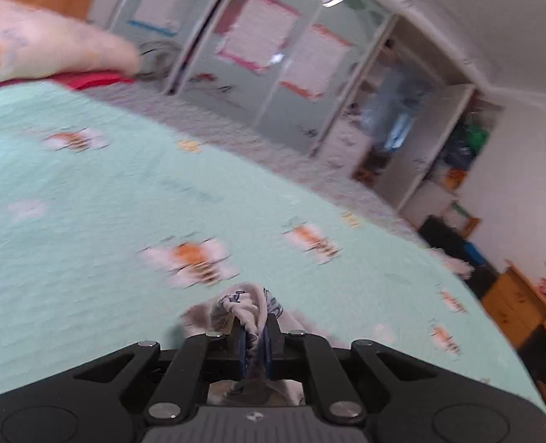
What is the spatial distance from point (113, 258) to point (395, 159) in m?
3.553

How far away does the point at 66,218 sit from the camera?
1.043 ft

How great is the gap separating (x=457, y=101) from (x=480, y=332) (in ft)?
8.551

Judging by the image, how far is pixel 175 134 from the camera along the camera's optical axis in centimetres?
84.3

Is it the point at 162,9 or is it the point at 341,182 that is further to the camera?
the point at 162,9

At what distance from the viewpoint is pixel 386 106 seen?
3066mm

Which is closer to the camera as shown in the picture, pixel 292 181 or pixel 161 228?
pixel 161 228

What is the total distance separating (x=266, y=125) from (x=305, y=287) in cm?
222.2

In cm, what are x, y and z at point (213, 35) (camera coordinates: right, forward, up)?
(-43.9, 207.7, 148.4)

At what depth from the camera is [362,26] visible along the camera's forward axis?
2186 mm

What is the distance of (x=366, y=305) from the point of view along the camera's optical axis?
1.717ft

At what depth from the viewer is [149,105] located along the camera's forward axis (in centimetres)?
106.0

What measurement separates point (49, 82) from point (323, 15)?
2.203m

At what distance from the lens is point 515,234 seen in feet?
6.058

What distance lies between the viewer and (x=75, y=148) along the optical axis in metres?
0.466

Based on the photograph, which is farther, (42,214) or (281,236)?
(281,236)

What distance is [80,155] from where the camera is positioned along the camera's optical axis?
0.459m

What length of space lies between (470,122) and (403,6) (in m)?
1.342

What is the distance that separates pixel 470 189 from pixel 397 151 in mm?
1129

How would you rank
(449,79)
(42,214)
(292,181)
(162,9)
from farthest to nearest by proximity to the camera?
1. (449,79)
2. (162,9)
3. (292,181)
4. (42,214)

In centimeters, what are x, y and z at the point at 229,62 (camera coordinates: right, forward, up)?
(-32.6, 220.1, 127.9)

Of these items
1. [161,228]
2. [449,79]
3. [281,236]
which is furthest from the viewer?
[449,79]

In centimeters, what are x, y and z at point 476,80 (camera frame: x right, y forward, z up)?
(210.8, 241.7, 150.3)
